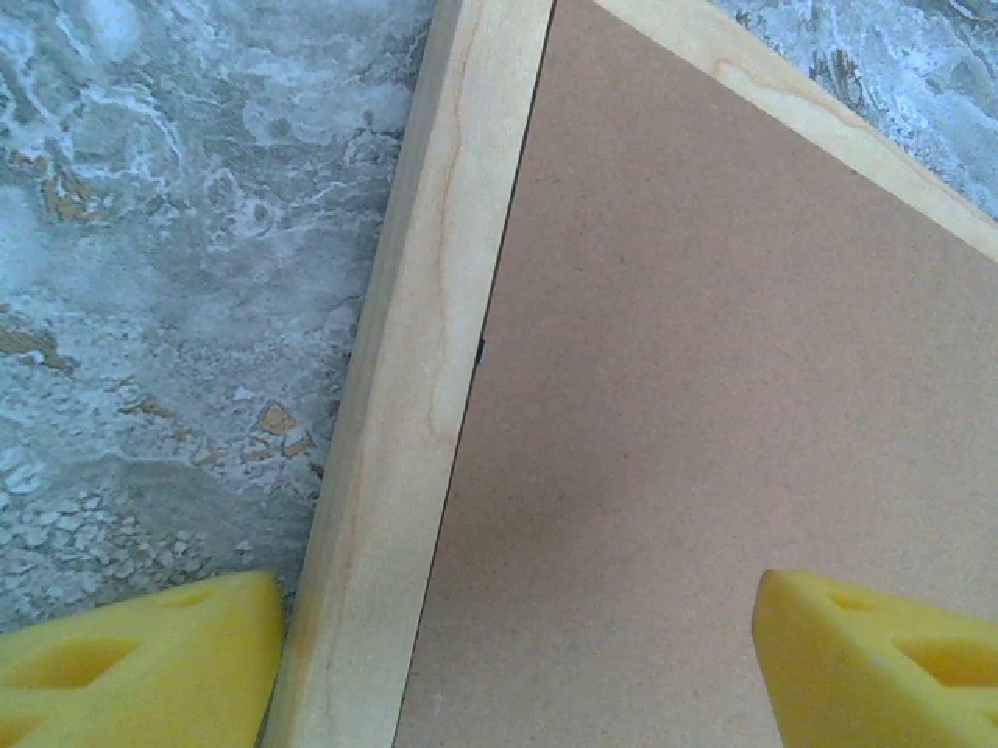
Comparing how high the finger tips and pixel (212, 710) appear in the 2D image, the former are higher.
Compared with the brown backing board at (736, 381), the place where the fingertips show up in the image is lower.
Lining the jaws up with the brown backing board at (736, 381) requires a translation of 5 centimetres to the right and 1 centimetre up.
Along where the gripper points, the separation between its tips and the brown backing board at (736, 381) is 5 centimetres.
